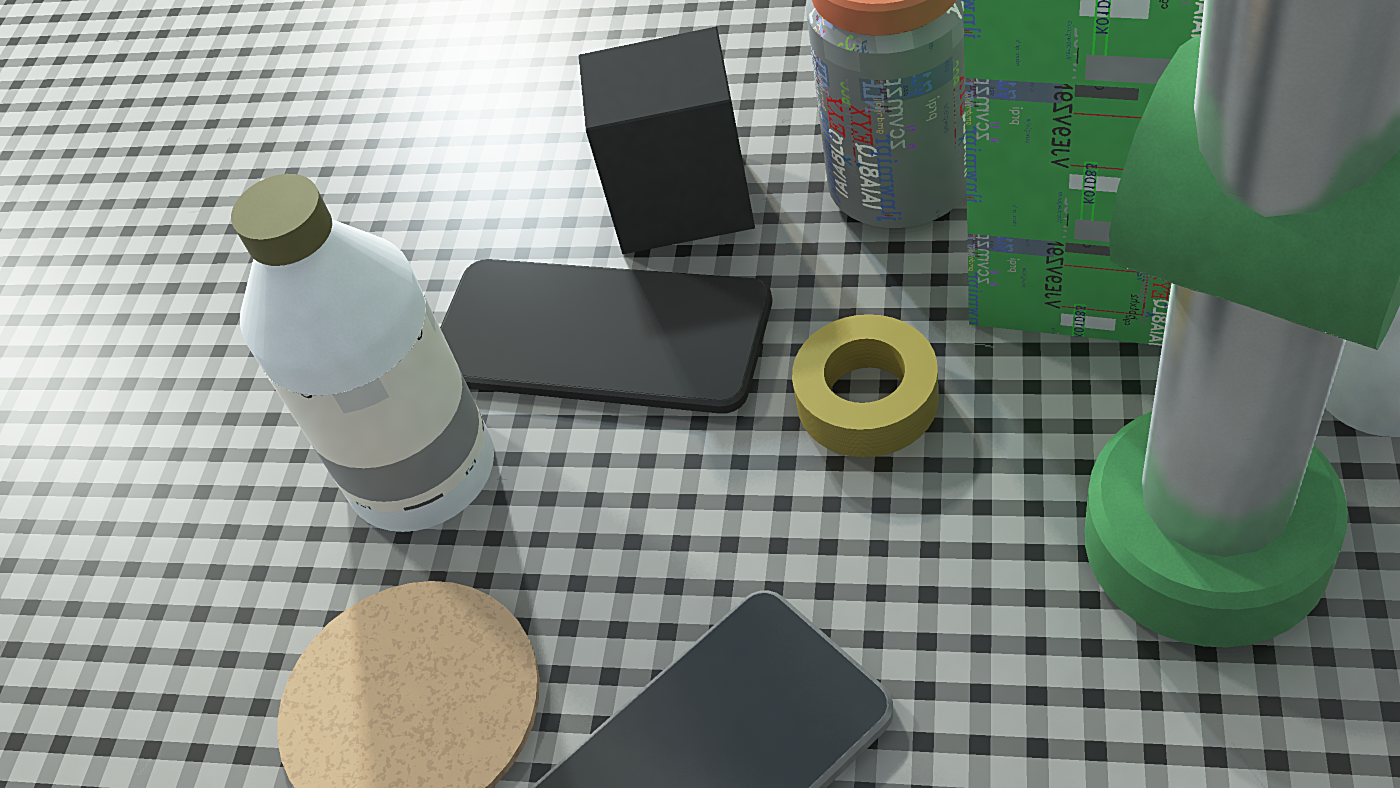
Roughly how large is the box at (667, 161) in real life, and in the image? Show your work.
Actual span: about 9.0 cm
Endpoints: (644, 41), (683, 242)
Span in the image = sqrt((683 - 644)^2 + (242 - 41)^2) = 205 px
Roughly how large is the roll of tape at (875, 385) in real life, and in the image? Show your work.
Actual span: about 5.6 cm
Endpoints: (794, 389), (937, 382)
Span in the image = sqrt((937 - 794)^2 + (389 - 382)^2) = 143 px
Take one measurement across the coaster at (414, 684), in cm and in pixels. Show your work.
Actual span: about 9.8 cm
Endpoints: (286, 684), (539, 684)
Span in the image = 539 - 286 = 253 px
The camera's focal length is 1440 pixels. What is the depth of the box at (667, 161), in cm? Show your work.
Distance = focal length * actual span / span in the image = 1440 * 9.0 / 205 = 63.2 cm
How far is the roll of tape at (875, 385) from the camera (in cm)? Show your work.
Distance = focal length * actual span / span in the image = 1440 * 5.6 / 143 = 56.4 cm
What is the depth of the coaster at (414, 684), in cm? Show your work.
Distance = focal length * actual span / span in the image = 1440 * 9.8 / 253 = 55.8 cm
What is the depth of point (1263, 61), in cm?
31.3
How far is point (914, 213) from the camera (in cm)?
62.3
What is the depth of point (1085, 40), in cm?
46.8
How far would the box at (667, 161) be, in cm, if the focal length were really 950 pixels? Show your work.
Distance = focal length * actual span / span in the image = 950 * 9.0 / 205 = 41.7 cm
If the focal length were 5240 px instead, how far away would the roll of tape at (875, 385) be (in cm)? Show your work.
Distance = focal length * actual span / span in the image = 5240 * 5.6 / 143 = 205.2 cm
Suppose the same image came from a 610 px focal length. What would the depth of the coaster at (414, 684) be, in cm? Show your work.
Distance = focal length * actual span / span in the image = 610 * 9.8 / 253 = 23.6 cm
